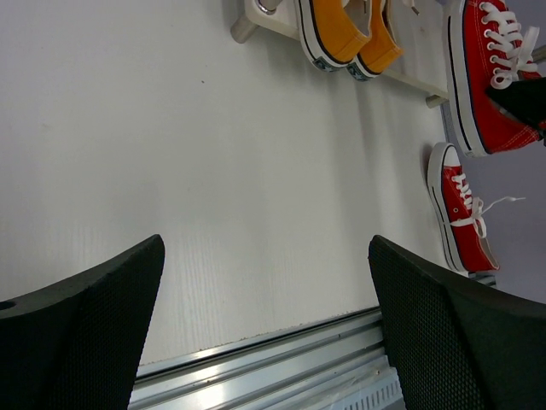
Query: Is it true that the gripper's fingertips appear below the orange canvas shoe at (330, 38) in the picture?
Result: yes
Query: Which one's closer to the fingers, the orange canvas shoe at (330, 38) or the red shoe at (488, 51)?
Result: the orange canvas shoe
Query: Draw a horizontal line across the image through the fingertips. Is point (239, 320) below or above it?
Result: below
